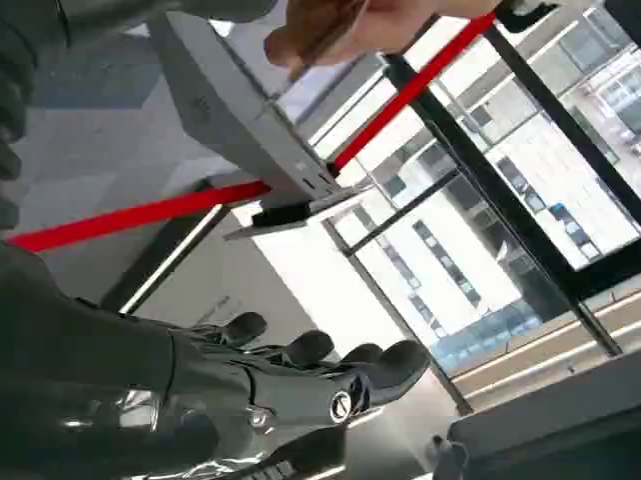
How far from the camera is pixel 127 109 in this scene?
2.065 meters

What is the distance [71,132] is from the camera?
6.452 ft

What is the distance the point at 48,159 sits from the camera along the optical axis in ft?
6.680

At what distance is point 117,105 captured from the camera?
198.6 centimetres

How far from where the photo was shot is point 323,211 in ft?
4.083

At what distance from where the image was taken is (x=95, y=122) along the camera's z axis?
2.003 meters
